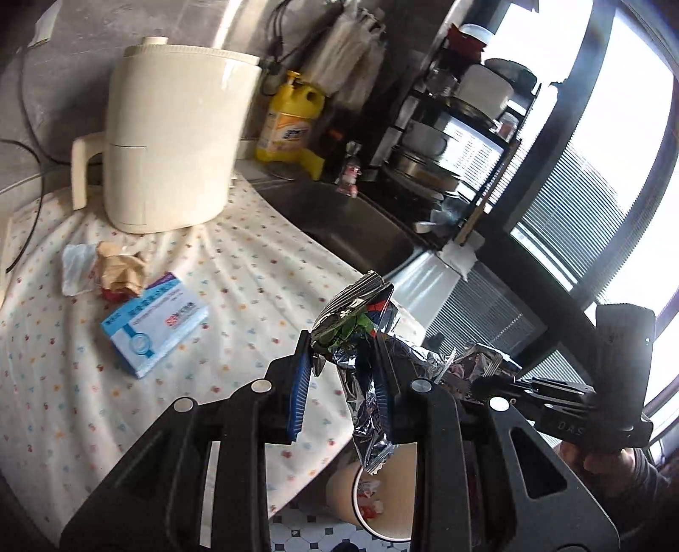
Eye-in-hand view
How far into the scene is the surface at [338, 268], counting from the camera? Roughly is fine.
0.39 meters

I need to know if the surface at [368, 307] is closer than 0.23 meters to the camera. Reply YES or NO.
YES

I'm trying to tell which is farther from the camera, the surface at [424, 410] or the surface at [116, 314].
The surface at [116, 314]

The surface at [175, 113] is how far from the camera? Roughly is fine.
0.20 meters

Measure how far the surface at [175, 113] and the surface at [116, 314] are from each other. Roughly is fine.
0.22 meters

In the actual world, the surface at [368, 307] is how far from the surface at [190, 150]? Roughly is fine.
0.29 meters

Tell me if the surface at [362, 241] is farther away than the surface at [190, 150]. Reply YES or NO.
YES

